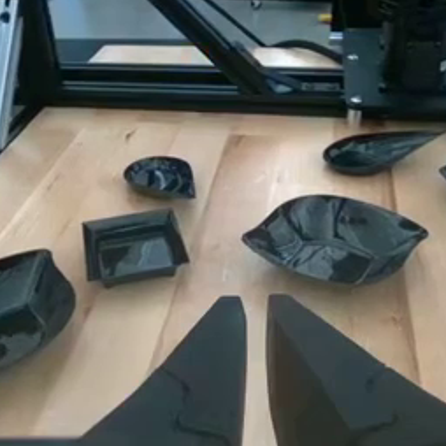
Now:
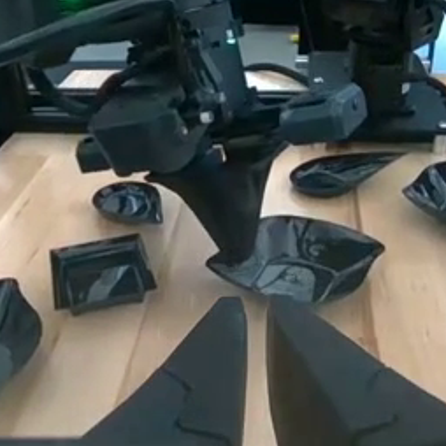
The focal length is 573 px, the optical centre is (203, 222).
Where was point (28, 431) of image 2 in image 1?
[58, 402]
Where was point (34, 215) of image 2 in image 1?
[65, 188]
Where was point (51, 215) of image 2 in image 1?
[83, 188]
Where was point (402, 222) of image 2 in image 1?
[439, 202]
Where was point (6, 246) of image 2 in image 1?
[38, 218]
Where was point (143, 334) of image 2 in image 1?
[174, 308]
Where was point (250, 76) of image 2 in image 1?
[281, 53]
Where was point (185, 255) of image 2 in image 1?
[218, 231]
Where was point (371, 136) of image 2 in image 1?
[407, 114]
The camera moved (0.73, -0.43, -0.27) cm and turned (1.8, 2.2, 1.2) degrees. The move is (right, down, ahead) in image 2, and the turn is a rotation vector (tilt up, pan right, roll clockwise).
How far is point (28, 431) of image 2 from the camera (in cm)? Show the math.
Match in image 1: (58, 402)
Lens distortion: small
Without the rotation = (58, 402) rotated by (-1.8, -2.2, -1.2) degrees = (37, 427)
Parallax in x = 37 − 28 = 9 px, too small to triangulate
Depth by eye ≈ 28.4 cm
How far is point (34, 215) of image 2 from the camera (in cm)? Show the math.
Match in image 1: (65, 188)
Lens distortion: small
Without the rotation = (65, 188) rotated by (-1.8, -2.2, -1.2) degrees = (41, 209)
Parallax in x = 41 − 34 = 7 px, too small to triangulate
Depth by eye ≈ 45.1 cm
